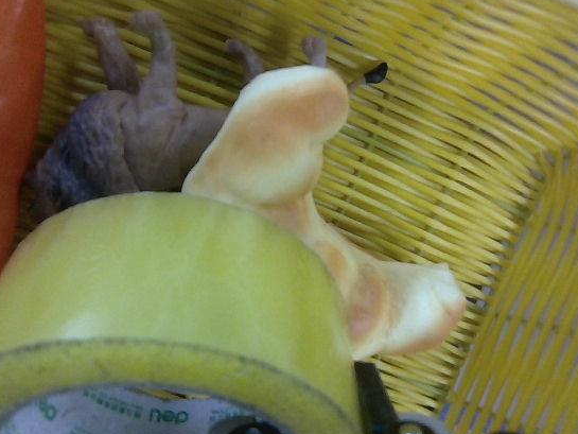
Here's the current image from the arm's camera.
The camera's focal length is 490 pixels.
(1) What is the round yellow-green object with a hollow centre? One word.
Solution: Tape
(2) The point at (249, 375): less than 40 mm from camera?
Solution: No
(3) Depth-wise, which is further back, the brown toy animal @ (121, 142) or the yellow tape roll @ (153, 281)?
Solution: brown toy animal
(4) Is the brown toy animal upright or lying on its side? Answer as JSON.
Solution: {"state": "lying on its side"}
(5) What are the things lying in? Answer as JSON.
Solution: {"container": "basket", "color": "yellow"}
